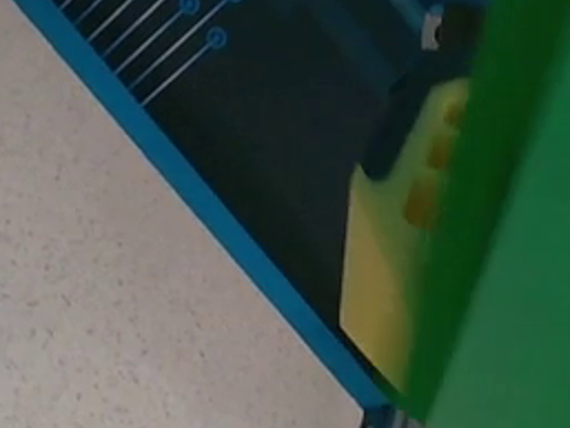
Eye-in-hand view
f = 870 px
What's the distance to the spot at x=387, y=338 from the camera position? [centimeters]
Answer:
The camera is 14.4 cm from the spot at x=387, y=338.
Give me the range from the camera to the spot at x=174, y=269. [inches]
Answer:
Somewhere near 26.1 in.
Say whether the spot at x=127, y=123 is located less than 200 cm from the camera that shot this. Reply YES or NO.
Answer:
YES.
